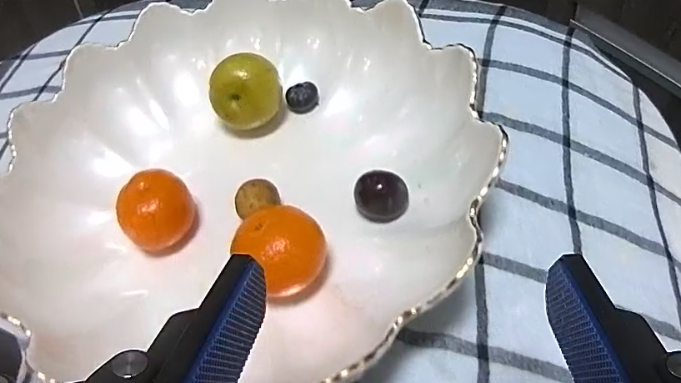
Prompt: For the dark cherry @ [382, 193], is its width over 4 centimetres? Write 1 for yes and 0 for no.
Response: 0

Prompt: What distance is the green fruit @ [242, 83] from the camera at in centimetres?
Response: Around 29.9 centimetres

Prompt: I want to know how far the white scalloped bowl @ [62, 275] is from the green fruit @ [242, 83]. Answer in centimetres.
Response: Around 15.7 centimetres

